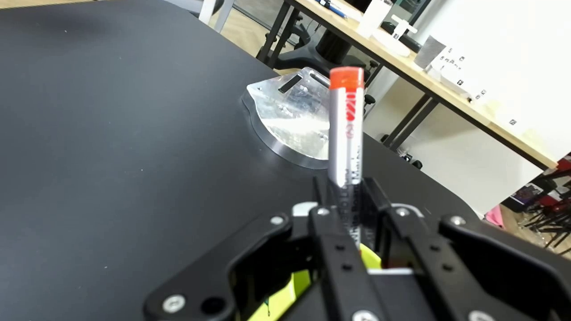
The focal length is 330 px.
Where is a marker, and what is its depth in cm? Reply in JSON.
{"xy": [345, 76], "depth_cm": 16.0}
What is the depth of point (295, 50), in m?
2.225
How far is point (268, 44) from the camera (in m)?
1.720
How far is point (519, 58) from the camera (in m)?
1.782
